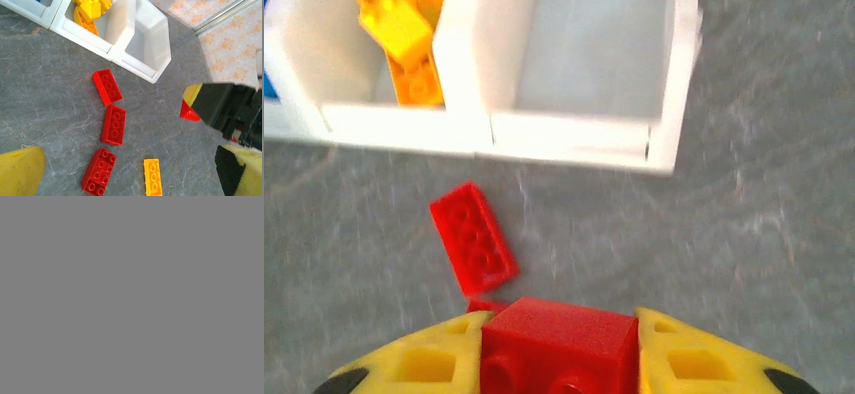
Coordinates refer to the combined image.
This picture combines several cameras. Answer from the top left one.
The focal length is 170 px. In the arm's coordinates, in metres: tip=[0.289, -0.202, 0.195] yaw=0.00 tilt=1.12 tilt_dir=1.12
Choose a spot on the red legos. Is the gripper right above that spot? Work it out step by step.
Red legos: pixel (114, 124)
Going straight down, the gripper lands at: (31, 171)
Gap right in the image ≈ 0.111 m
Gap up in the image ≈ 0.078 m
Image right, in the arm's axes = (cos(yaw), sin(yaw)) = (cos(0.00), sin(0.00)) = (1.000, 0.000)
Image up, in the arm's axes = (-sin(yaw), cos(yaw)) = (0.000, 1.000)
Move = gap right × image right + gap up × image up = 0.111 × (1.000, 0.000) + 0.078 × (0.000, 1.000) = (0.111, 0.078) m
Goal = tip + move = (0.289, -0.202) + (0.111, 0.078) = (0.400, -0.124) m
Length of the move = √(0.111² + 0.078²) = 0.136 m
Lined up (within 0.02 m)? 0.136 ≥ 0.02, so no
